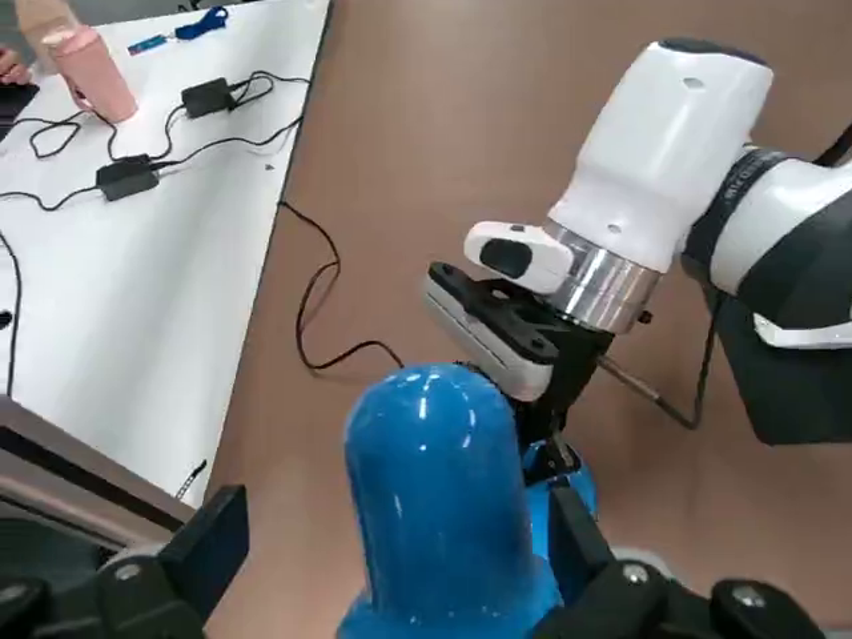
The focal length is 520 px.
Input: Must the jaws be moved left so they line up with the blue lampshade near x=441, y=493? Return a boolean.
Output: False
